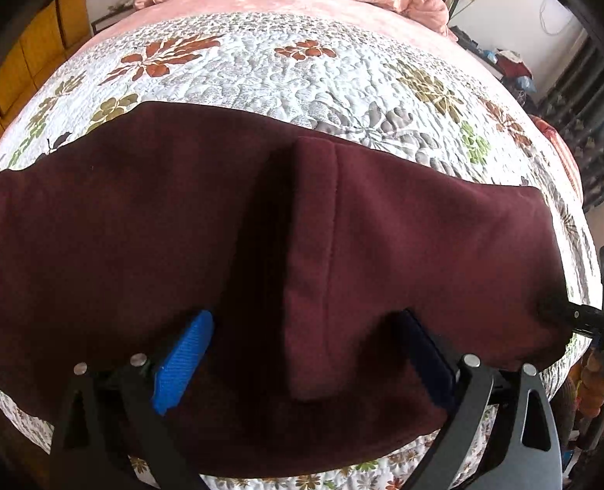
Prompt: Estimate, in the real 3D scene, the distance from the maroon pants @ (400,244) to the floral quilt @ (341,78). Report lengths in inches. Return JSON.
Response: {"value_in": 8.2}

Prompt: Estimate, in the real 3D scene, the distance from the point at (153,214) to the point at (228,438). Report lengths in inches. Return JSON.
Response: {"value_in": 4.8}

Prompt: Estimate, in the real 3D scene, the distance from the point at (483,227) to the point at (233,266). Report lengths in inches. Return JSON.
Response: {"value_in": 6.1}

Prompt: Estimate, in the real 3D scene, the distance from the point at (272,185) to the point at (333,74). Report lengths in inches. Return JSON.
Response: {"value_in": 7.3}

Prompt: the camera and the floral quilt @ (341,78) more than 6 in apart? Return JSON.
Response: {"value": true}

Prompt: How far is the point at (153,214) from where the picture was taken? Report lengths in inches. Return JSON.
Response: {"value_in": 4.2}

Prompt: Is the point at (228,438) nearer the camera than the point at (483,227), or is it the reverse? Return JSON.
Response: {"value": "point at (228,438)"}

